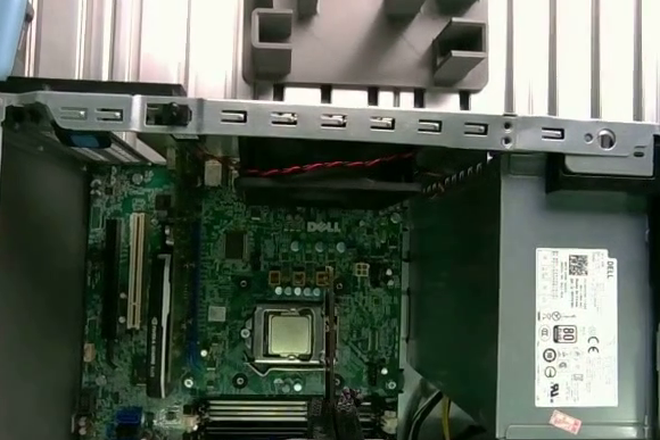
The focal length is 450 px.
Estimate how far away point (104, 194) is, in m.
0.345
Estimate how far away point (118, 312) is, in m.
0.339
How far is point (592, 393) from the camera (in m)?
0.220
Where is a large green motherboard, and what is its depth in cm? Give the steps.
Position in the image: (209, 324)
Edges: (86, 324), (398, 343)
Apparent size = √((398 - 86)² + (343 - 324)²) = 313 px
Actual size ≈ 24.2 cm
Distance from the camera = focal length · actual size / apparent size = 450 · 24.2 / 313 = 34.8 cm
